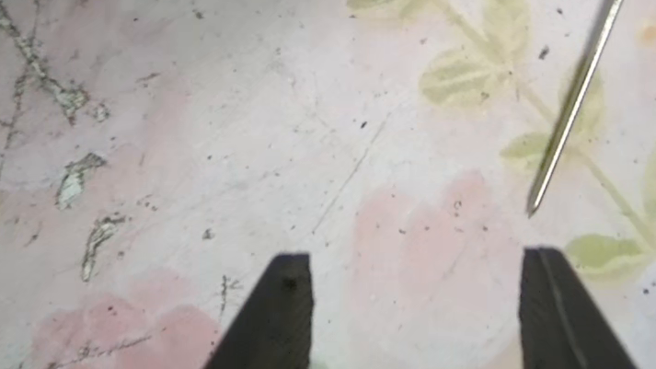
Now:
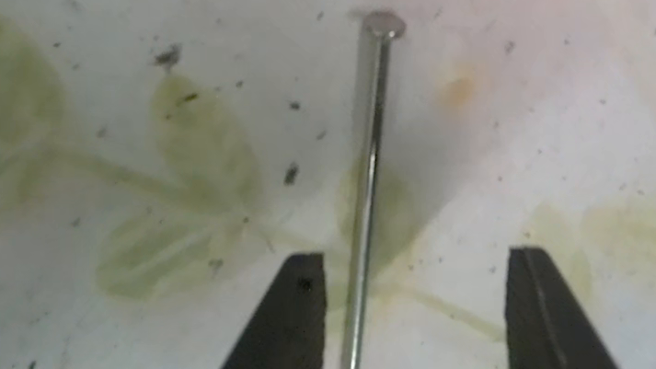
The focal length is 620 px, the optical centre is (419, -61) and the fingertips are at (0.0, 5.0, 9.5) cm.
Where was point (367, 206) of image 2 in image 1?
[581, 90]
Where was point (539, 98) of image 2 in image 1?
out of view
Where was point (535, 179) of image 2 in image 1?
out of view
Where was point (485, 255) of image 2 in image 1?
[634, 149]
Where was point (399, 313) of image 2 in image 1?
[573, 170]
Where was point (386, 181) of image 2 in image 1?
[594, 78]
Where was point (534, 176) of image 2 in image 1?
out of view
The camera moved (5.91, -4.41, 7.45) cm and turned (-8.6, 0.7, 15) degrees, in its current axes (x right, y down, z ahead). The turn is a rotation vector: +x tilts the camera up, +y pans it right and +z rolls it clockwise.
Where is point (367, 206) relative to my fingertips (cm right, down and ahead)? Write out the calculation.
Match in image 1: (581, 90)
Lens distortion: small
Without the rotation = (581, 90) rotated by (8.6, -0.7, -15) degrees = (591, -50)
Disparity in y = -50 − 206 = -256 px
Pixels from centre = -50 − (-61) = 11 px
Depth = (focal length × move down − pixels from centre × move ahead) / disparity = (620 × (-4.41) − 11 × 7.45) / (-256) = (-2734.2 − 81.95) / (-256) = -2816.15 / (-256) = 11.0 cm
Right of the camera ≈ -0.9 cm
Down from the camera ≈ 4.4 cm
Offset = (right, down, depth) − fingertips = (-0.9, 4.4, 11.0) − (0.0, 5.0, 9.5) = (-0.9, -0.6, 1.5) cm
Between the fingers? no
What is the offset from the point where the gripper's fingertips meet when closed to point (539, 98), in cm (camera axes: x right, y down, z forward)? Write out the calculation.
Match in image 1: out of view, so can't triangulate
Depth ≈ 11.2 cm
Right of the camera ≈ 2.2 cm
Down from the camera ≈ 2.7 cm
Offset = (right, down, depth) − fingertips = (2.2, 2.7, 11.2) − (0.0, 5.0, 9.5) = (2.2, -2.3, 1.7) cm
Between the fingers? no
